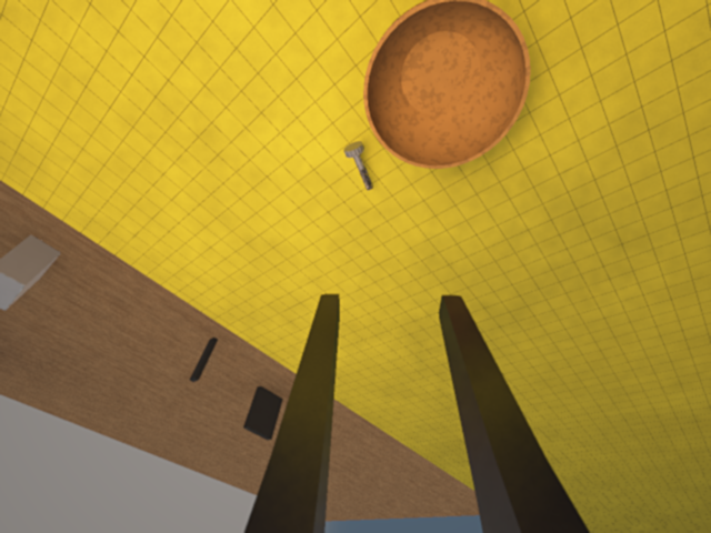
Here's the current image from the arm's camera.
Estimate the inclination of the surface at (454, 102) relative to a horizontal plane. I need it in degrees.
1
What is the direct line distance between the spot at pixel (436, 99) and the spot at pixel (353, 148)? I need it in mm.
62
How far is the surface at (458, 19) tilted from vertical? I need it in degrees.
43
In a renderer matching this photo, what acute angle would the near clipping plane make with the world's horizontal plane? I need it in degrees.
44
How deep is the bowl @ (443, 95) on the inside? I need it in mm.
34
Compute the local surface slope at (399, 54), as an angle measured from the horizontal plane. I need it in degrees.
44
